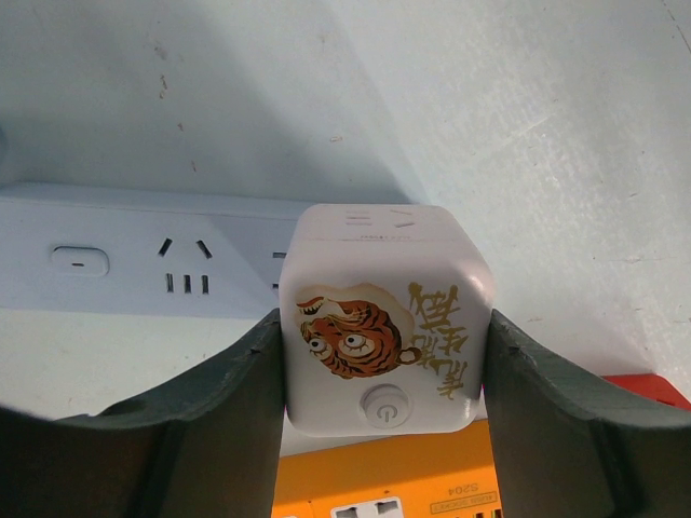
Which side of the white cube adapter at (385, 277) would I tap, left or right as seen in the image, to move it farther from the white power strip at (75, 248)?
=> left
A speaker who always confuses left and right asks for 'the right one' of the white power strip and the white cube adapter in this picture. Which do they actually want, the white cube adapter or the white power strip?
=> the white power strip
